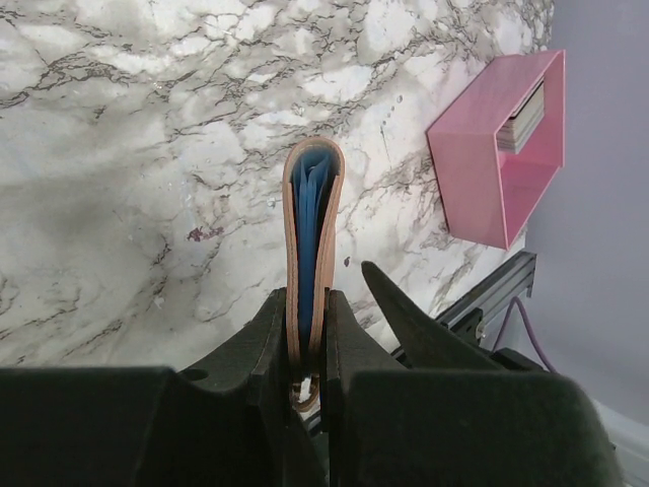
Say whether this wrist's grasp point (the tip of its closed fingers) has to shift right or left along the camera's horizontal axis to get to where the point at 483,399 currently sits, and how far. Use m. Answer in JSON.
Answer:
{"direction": "right", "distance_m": 0.019}

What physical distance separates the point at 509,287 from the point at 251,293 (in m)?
0.55

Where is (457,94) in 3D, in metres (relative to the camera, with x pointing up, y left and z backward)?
(0.167, -0.142, -0.431)

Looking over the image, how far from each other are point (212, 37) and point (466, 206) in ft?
1.02

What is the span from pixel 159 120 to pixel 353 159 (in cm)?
16.5

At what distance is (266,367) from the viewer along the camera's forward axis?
0.08 m

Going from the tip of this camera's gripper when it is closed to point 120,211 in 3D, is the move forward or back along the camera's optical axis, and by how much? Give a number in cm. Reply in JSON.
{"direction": "forward", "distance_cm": 6.7}

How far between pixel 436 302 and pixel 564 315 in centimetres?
37.1

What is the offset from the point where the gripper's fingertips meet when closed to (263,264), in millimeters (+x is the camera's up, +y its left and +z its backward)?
(7, 41, -147)

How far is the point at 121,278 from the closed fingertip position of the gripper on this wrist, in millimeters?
134

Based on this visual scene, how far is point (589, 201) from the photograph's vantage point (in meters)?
0.63

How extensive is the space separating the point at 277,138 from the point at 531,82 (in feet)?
0.92

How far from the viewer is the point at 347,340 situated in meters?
0.09

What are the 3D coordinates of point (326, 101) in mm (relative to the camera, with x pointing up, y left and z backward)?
(111, 1, -302)

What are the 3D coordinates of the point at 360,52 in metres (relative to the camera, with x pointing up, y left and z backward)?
(0.156, -0.026, -0.315)

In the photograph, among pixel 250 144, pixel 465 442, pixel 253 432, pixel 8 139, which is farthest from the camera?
pixel 250 144

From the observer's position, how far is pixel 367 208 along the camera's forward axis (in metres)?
0.37

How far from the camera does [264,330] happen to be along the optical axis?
100mm

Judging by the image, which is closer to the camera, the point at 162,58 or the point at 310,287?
the point at 310,287

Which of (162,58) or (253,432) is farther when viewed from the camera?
(162,58)

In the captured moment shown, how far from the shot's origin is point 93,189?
204 millimetres

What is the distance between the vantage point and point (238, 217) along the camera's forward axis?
10.66 inches

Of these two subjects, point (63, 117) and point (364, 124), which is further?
point (364, 124)

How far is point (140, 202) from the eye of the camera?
222mm

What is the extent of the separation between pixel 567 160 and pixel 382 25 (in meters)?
0.46

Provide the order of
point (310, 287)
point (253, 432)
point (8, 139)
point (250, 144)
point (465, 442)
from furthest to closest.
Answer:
point (250, 144) → point (8, 139) → point (310, 287) → point (253, 432) → point (465, 442)

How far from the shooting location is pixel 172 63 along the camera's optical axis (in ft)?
0.71
